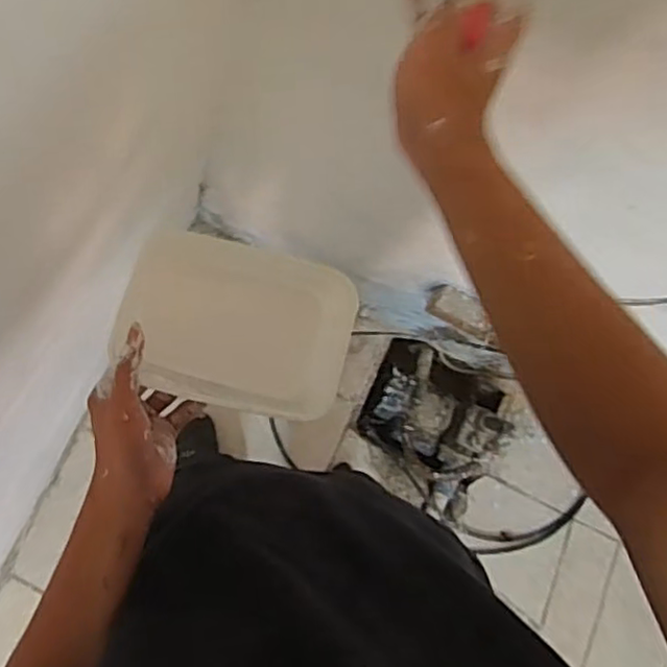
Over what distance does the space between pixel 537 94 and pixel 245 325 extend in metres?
0.32

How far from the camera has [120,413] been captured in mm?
446

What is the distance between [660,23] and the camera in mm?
493

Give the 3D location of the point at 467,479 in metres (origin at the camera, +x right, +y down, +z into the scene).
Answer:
(0.231, 0.265, 1.373)

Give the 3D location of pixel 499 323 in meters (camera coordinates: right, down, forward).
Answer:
(0.090, -0.009, 0.406)

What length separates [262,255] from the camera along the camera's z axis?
529 mm

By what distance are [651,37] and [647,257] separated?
0.945 feet

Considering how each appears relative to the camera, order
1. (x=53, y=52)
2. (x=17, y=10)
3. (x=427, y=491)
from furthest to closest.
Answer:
1. (x=427, y=491)
2. (x=53, y=52)
3. (x=17, y=10)

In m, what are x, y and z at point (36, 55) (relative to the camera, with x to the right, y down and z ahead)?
(-0.198, -0.184, 0.380)

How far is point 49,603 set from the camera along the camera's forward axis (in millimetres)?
429

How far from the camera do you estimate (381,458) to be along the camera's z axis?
4.467ft

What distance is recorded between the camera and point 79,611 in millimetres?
431

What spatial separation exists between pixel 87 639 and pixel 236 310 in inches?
9.87

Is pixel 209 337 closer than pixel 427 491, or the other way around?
pixel 209 337

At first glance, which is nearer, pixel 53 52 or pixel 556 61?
pixel 53 52

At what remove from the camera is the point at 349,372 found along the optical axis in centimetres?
137.4

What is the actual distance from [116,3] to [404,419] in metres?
1.09

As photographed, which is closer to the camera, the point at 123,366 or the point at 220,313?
the point at 123,366

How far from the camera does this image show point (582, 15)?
1.648 ft

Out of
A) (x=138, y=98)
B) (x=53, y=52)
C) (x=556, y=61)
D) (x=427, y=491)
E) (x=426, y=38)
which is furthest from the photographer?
(x=427, y=491)

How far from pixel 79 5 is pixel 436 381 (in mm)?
1102

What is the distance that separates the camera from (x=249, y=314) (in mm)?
533

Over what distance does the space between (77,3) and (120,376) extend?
262 millimetres
